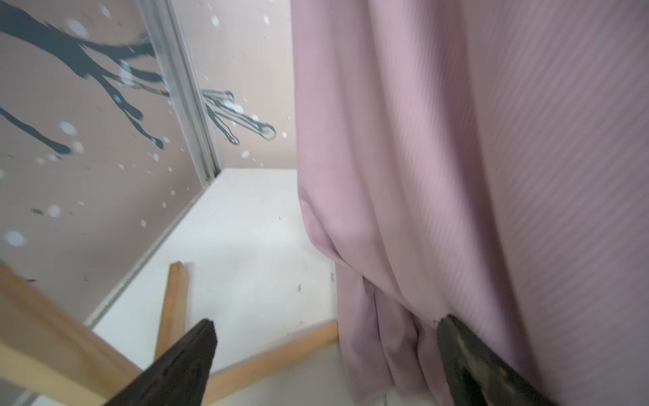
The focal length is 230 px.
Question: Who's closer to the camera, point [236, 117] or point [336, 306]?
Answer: point [336, 306]

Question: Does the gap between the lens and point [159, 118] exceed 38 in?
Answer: No.

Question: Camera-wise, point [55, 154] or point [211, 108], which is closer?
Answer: point [55, 154]

